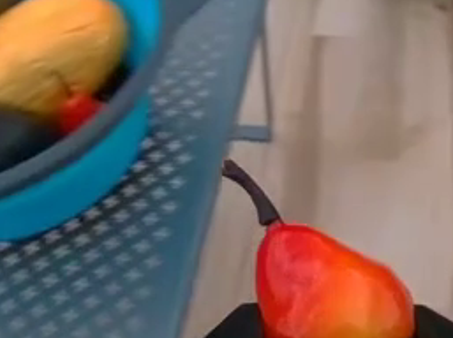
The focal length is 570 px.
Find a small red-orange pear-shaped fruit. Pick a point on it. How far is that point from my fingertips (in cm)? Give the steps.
Where the fingertips would meet: at (336, 336), depth: about 11.0 cm
Small red-orange pear-shaped fruit: at (335, 300), depth: about 9.2 cm
Forward = object depth - fingertip depth = 9.2 - 11.0 = -1.8 cm
Right of the fingertips: about -0.2 cm
Down from the fingertips: about -0.9 cm
Straight-line distance = sqrt(forward^2 + right^2 + down^2) = sqrt((-1.8)^2 + (-0.2)^2 + (-0.9)^2) = 2.0 cm
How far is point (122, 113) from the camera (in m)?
0.222
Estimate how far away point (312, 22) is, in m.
0.589
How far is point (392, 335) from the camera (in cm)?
9.3
